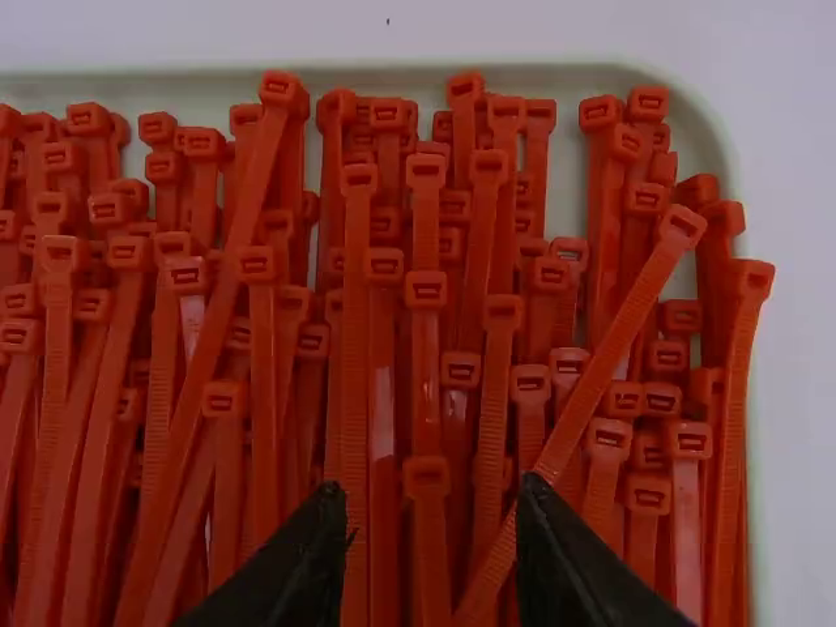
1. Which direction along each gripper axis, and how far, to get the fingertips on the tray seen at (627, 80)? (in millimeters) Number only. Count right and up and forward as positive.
51, 70, 76
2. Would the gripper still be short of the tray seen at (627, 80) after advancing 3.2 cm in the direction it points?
yep
